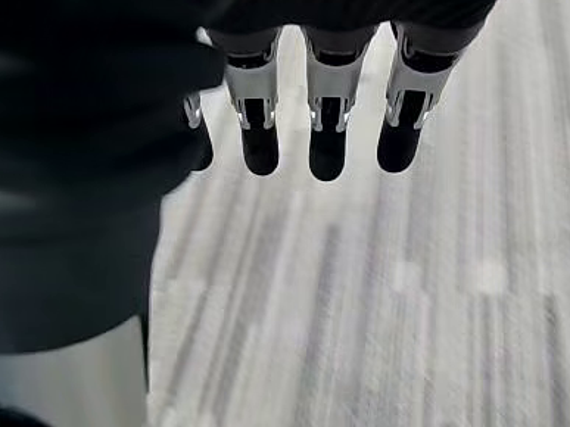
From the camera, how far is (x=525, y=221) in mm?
614

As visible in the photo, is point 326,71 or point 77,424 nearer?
point 77,424

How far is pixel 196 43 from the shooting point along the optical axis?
6.9 cm

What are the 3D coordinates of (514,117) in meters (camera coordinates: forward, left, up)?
(0.732, -0.349, 0.143)

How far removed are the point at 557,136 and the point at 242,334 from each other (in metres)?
0.535

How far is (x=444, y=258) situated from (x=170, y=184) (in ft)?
1.965

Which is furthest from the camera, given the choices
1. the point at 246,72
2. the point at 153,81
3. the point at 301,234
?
the point at 301,234

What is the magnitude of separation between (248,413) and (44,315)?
579 mm

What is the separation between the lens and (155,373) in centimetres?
69.2

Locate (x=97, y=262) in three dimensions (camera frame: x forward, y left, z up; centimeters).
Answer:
(6.6, 2.6, -0.7)

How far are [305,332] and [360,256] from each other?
5.41 inches

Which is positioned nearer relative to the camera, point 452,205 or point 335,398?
point 335,398

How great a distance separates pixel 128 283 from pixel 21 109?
3.0 centimetres

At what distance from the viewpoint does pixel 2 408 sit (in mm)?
70

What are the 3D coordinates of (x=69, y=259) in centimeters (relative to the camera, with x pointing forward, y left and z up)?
(6.3, 2.9, -0.6)

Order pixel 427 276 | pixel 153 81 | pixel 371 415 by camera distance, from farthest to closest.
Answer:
1. pixel 427 276
2. pixel 371 415
3. pixel 153 81

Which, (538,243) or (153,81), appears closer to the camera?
(153,81)

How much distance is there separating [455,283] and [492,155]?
0.223 m

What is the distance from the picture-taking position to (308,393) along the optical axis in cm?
57.2

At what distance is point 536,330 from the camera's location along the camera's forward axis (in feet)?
1.700

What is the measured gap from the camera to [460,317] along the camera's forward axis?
0.561 metres

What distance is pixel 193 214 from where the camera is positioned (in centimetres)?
88.5

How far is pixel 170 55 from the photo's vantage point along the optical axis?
0.063 meters
